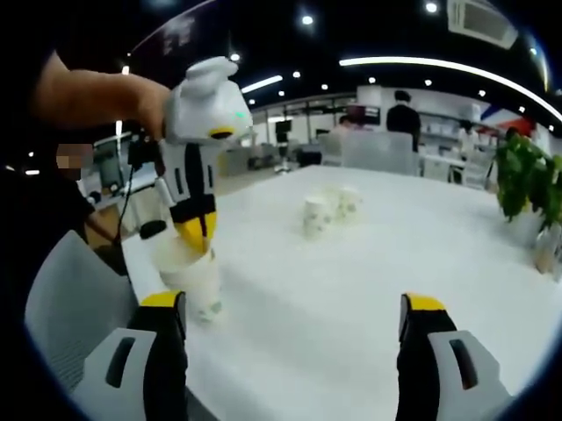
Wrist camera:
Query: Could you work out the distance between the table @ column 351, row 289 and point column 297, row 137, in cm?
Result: About 599.4 centimeters apart.
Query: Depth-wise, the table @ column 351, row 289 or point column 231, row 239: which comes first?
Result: the table @ column 351, row 289
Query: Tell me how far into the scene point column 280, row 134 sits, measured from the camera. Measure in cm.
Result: 460.3 centimeters.
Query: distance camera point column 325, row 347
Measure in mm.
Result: Roughly 164 millimeters.
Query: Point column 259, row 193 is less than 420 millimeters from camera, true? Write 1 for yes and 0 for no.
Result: 0
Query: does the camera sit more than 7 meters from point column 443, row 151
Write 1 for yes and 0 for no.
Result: 0
